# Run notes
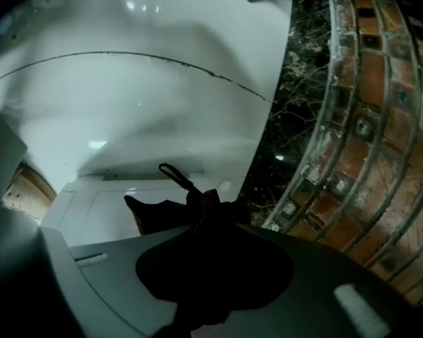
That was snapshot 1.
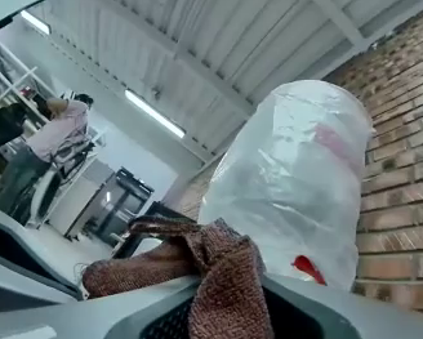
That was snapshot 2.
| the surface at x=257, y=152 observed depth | 11.0 inches |
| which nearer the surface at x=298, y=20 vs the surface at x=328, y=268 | The surface at x=328, y=268 |
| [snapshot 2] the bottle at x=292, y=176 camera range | 9.1 inches |
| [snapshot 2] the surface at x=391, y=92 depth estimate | 22.4 inches |
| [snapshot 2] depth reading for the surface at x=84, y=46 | 123.4 inches |
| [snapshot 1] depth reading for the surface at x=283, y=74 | 7.3 inches |
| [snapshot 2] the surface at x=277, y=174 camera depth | 9.3 inches |
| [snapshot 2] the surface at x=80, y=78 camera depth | 137.5 inches |
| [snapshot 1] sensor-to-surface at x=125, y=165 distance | 6.7 inches |
